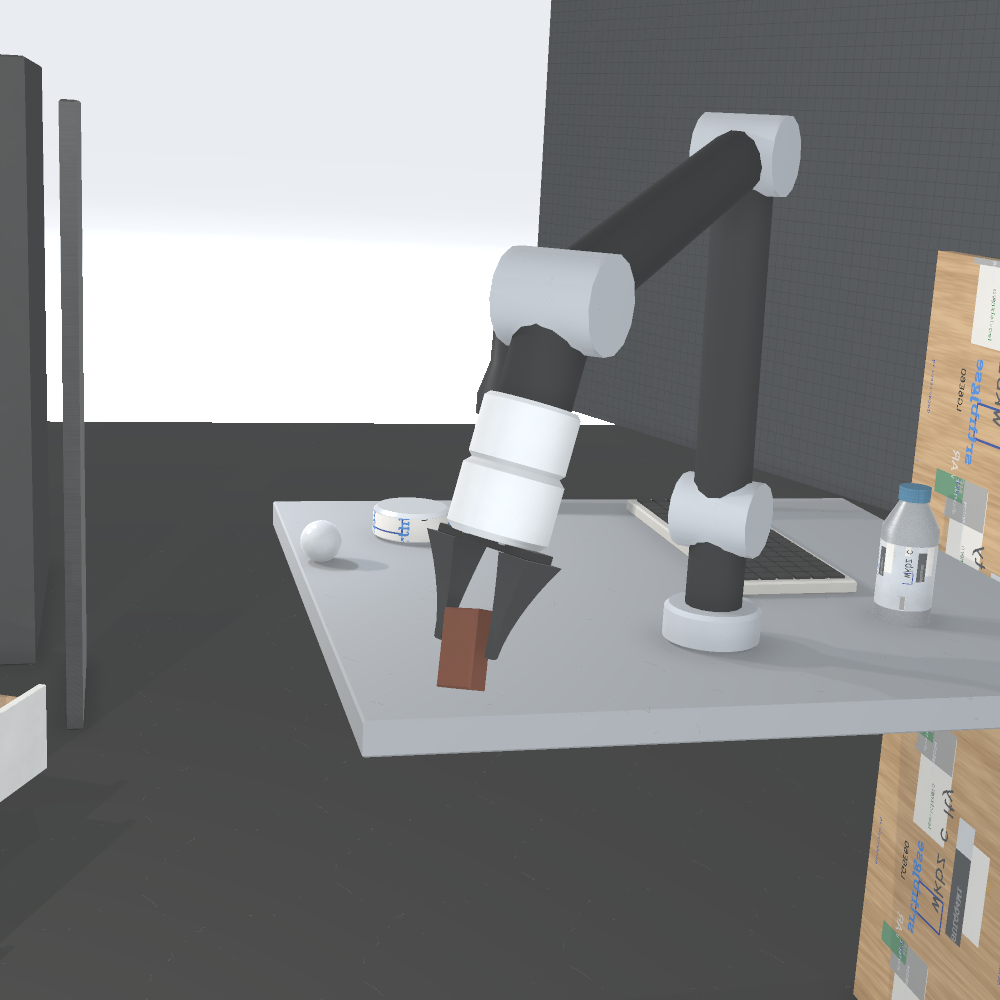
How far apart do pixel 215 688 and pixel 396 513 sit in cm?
172.7

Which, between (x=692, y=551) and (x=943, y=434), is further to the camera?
(x=943, y=434)

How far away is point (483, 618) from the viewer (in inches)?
40.48

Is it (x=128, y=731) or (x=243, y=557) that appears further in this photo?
(x=243, y=557)

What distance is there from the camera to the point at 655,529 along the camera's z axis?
1.808m

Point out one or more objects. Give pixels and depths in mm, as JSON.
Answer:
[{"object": "can", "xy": [408, 520], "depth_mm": 1690}, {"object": "bottle", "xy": [907, 560], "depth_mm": 1489}]

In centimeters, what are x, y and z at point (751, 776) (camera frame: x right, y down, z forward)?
(48.1, 52.9, 299.4)

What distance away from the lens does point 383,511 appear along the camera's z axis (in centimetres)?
170.4

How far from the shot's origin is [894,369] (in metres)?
5.185

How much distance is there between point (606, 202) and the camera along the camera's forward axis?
6494 millimetres

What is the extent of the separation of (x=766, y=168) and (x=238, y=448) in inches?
180.03

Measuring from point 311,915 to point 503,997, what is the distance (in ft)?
1.174

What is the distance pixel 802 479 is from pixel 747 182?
14.585 ft

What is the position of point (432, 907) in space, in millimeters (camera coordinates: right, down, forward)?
(-105, 632, 2428)

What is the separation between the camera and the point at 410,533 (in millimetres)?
1693

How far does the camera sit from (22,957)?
7.299 feet

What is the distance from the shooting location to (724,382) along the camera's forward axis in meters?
1.347

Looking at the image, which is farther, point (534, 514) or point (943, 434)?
point (943, 434)
